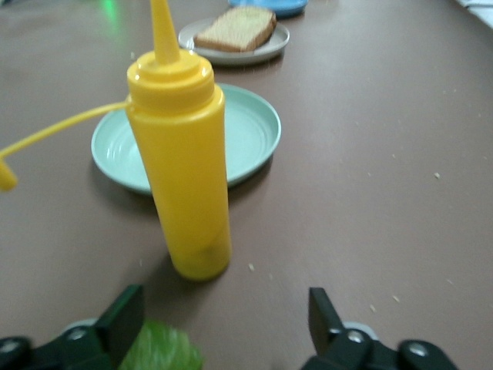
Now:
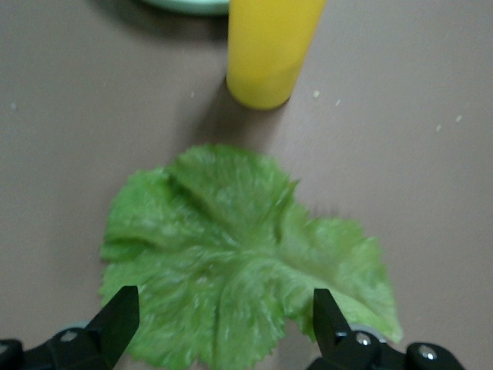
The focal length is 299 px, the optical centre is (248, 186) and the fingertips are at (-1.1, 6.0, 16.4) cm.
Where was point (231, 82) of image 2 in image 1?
[171, 256]
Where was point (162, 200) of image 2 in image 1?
out of view
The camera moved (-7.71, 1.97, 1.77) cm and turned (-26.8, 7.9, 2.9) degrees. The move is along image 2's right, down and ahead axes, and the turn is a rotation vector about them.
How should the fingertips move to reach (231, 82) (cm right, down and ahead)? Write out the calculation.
Same point in image 1: (171, 256)
Lens distortion: small
With the camera's turn undone = (171, 256) rotated by (26.8, -7.9, -2.9) degrees = (125, 118)
Shift in x = 125 - 231 = -106 px
Pixels from centre = 125 - 248 = -123 px
Depth = (focal length * move right - pixels from centre * move ahead) / shift = (299 * (-7.71) - (-123) * 1.77) / (-106) = (-2305.29 - (-217.71)) / (-106) = -2087.58 / (-106) = 19.7 cm
Right of the camera = (x - centre x) * depth / focal length = (231 - 248) * 19.7 / 299 = -1.1 cm
Down from the camera = (y - centre y) * depth / focal length = (82 - 186) * 19.7 / 299 = -6.9 cm
Offset = (right, down, depth) - fingertips = (-1.1, -6.9, 19.7) - (-1.1, 6.0, 16.4) = (0.0, -12.9, 3.3) cm
Is that point where the fingertips would close? no
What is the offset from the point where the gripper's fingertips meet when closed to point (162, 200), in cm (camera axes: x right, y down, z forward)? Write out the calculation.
Same point in image 1: out of view, so can't triangulate
Estimated depth ≈ 16.6 cm
Right of the camera = (x - centre x) * depth / focal length = (162 - 248) * 16.6 / 299 = -4.8 cm
Down from the camera = (y - centre y) * depth / focal length = (200 - 186) * 16.6 / 299 = 0.8 cm
Offset = (right, down, depth) - fingertips = (-4.8, 0.8, 16.6) - (-1.1, 6.0, 16.4) = (-3.7, -5.2, 0.2) cm
Is that point where the fingertips would close? no
